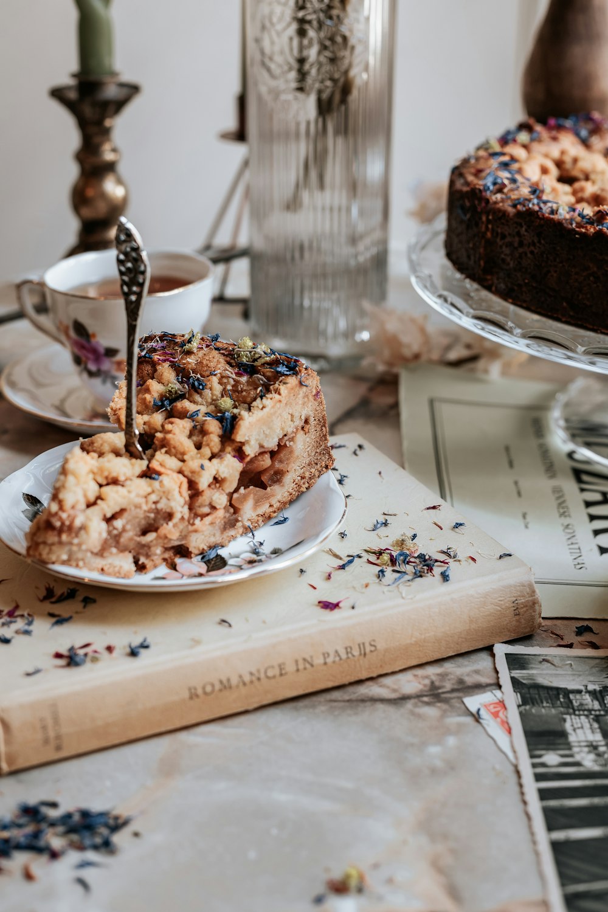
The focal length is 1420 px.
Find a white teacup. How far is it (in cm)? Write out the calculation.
Location: (109, 315)
Edges: (38, 328), (213, 283)
Apparent size = sqrt((213 - 38)**2 + (328 - 283)**2) = 181 px
Real size ~ 8.6 cm
Depth = focal length * real size / apparent size = 1420 * 8.6 / 181 = 67.5 cm
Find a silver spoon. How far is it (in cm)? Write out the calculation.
Location: (132, 308)
Edges: (121, 215), (134, 458)
Apparent size = sqrt((134 - 121)**2 + (458 - 215)**2) = 243 px
Real size ~ 9.1 cm
Depth = focal length * real size / apparent size = 1420 * 9.1 / 243 = 53.2 cm
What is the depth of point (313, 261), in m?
0.780
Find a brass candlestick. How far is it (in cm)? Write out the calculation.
Location: (96, 157)
Edges: (98, 76), (98, 248)
Apparent size = 248 - 76 = 172 px
Real size ~ 9.4 cm
Depth = focal length * real size / apparent size = 1420 * 9.4 / 172 = 77.6 cm
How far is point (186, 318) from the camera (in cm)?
68.1
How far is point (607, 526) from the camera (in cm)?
63.4
